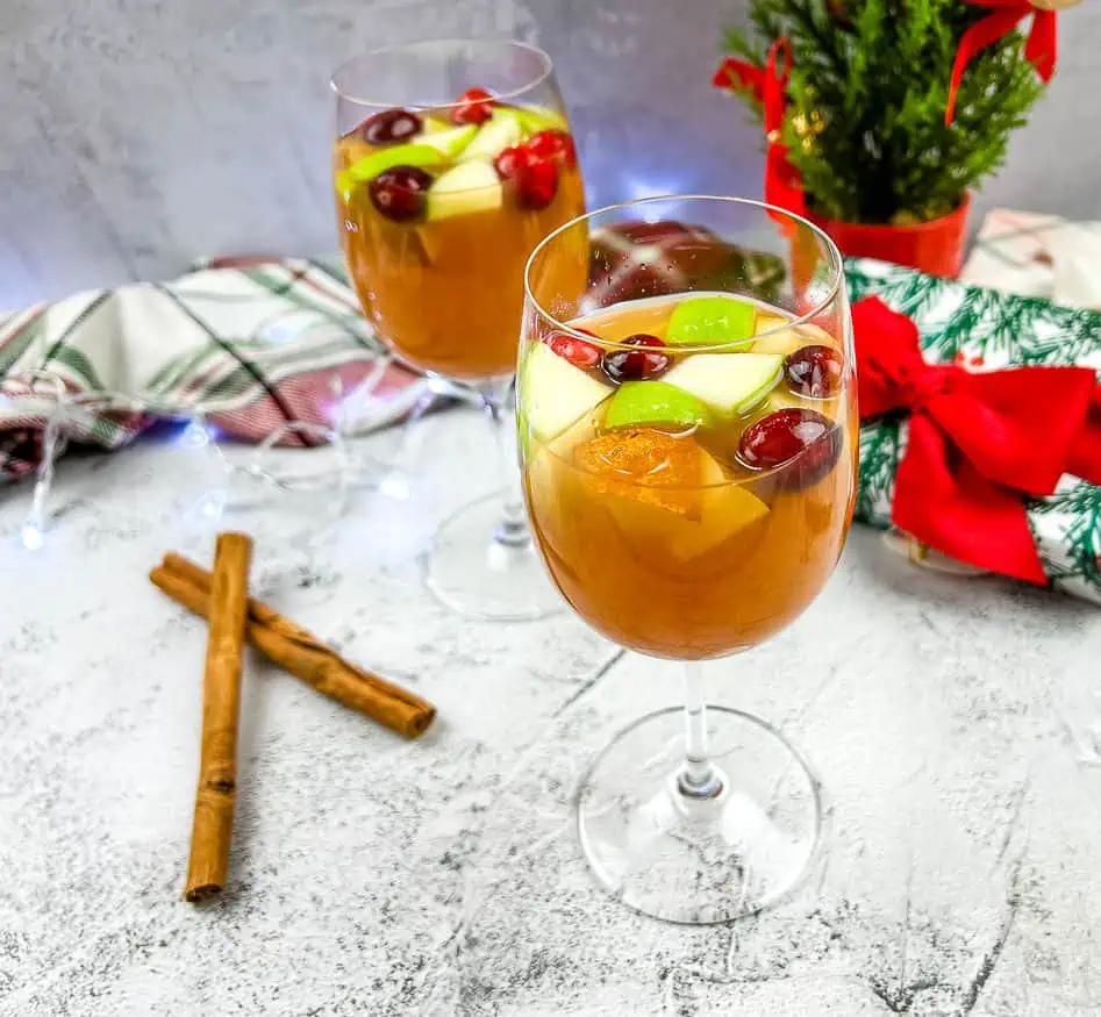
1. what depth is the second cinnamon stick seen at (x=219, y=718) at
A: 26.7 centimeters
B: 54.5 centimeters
B: 54.5 centimeters
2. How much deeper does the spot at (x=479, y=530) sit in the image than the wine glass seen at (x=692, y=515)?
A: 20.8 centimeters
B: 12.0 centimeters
A: 20.8 centimeters
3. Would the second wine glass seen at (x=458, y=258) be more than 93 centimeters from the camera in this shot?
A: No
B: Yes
A: No
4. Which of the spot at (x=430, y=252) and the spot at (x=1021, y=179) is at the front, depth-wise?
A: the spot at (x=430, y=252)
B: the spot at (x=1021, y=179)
A: the spot at (x=430, y=252)
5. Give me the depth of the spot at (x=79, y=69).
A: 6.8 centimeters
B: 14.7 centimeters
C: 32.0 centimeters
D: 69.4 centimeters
D: 69.4 centimeters
